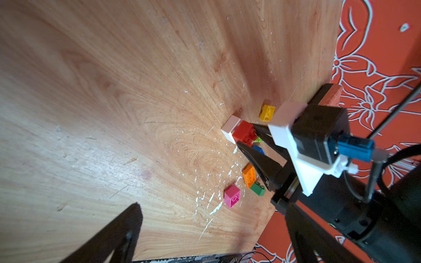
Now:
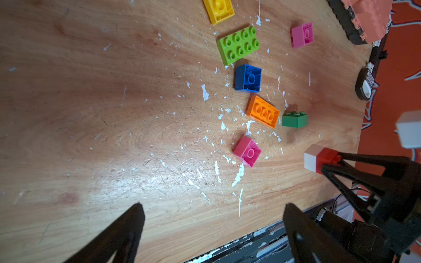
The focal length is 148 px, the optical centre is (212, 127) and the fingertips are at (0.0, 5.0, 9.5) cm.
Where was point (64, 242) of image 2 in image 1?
[120, 204]
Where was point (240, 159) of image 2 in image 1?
[224, 198]
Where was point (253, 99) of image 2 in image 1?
[249, 165]
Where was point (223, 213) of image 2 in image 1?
[194, 231]
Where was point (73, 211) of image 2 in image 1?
[140, 185]
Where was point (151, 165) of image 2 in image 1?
[190, 177]
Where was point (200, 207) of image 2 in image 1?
[188, 220]
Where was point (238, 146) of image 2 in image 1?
[230, 190]
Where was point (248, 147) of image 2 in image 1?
[236, 194]
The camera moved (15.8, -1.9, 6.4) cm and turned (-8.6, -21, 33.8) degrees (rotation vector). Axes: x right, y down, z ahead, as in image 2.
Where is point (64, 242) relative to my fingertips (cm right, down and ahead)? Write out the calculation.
Same point in image 1: (120, 204)
Lens distortion: small
Without the rotation = (120, 204) rotated by (8.6, 21, -33.8) degrees = (226, 191)
Shift in x = 226 − 64 = 162 px
Pixels from centre = 226 − 212 = 14 px
Depth = (focal length × move right − pixels from centre × move ahead) / shift = (148 × 15.8 − 14 × 6.4) / 162 = (2338.4 − 89.6) / 162 = 2248.8 / 162 = 13.9 cm
Right of the camera ≈ -14.0 cm
Down from the camera ≈ 10.2 cm
Offset = (right, down, depth) − fingertips = (-14.0, 10.2, 13.9) − (0.0, 5.0, 9.5) = (-14.0, 5.2, 4.4) cm
Is that point where the fingertips would close? no
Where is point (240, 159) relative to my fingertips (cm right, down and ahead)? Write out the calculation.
Same point in image 1: (224, 198)
Lens distortion: small
Without the rotation = (224, 198) rotated by (8.6, 21, -33.8) degrees = (314, 145)
Shift in x = 314 − 240 = 74 px
Pixels from centre = 314 − 212 = 102 px
Depth = (focal length × move right − pixels from centre × move ahead) / shift = (148 × 15.8 − 102 × 6.4) / 74 = (2338.4 − 652.8) / 74 = 1685.6 / 74 = 22.8 cm
Right of the camera ≈ 4.3 cm
Down from the camera ≈ 4.7 cm
Offset = (right, down, depth) − fingertips = (4.3, 4.7, 22.8) − (0.0, 5.0, 9.5) = (4.3, -0.3, 13.3) cm
Is that point where the fingertips would close? no
